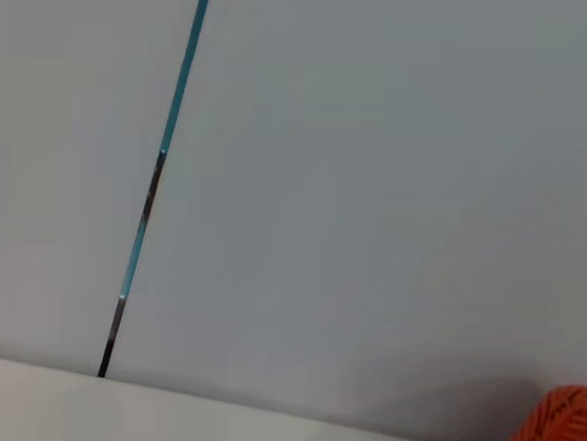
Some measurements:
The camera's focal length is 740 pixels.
What's the depth to pixel (557, 325)? Round it. 43 centimeters
What's the depth to pixel (46, 46)? Round it. 33 centimeters
What's the depth to pixel (159, 213)? Round it. 38 centimeters
What's the depth to pixel (65, 155)? Round it. 36 centimeters
What's the depth to pixel (144, 374)? Round it. 44 centimeters
